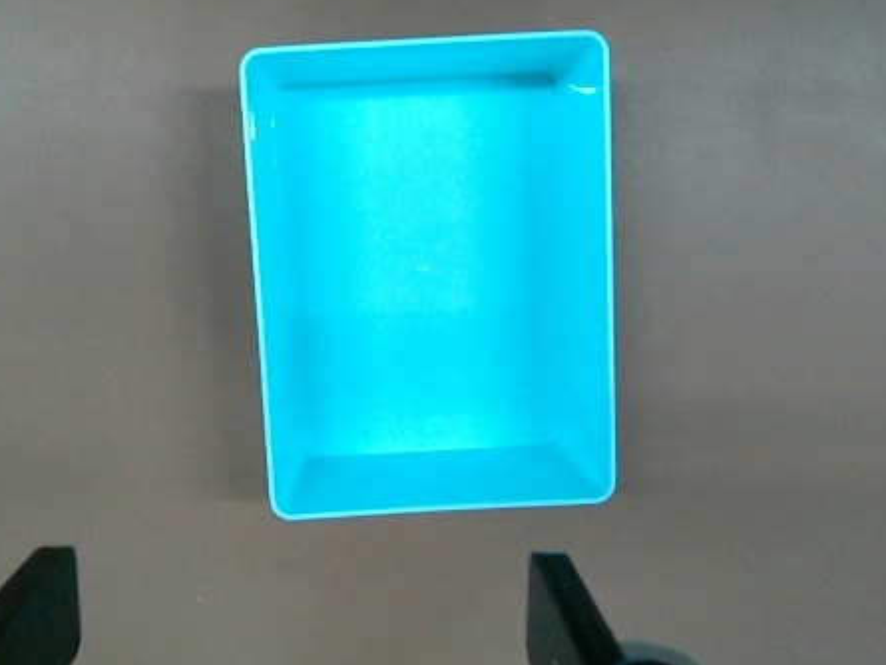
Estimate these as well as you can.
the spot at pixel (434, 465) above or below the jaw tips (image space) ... above
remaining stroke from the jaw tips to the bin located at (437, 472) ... 40.8 cm
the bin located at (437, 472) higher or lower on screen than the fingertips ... higher
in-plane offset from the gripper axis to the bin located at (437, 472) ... right by 7.2 cm, down by 12.7 cm
